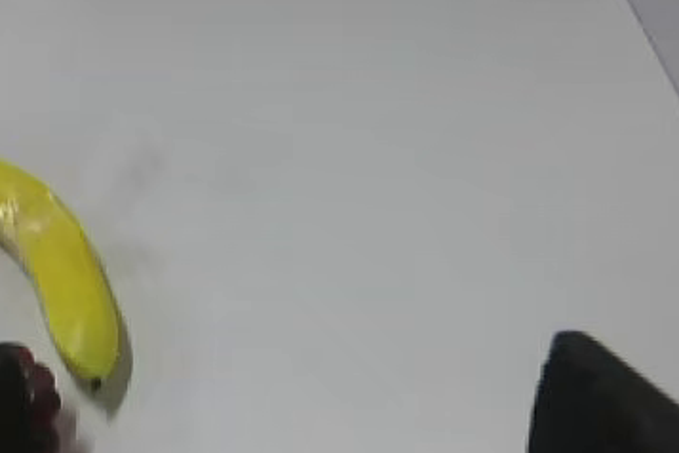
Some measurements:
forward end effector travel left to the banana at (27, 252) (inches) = 13.1
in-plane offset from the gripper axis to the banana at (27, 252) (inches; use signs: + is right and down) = [-5.0, 5.4]
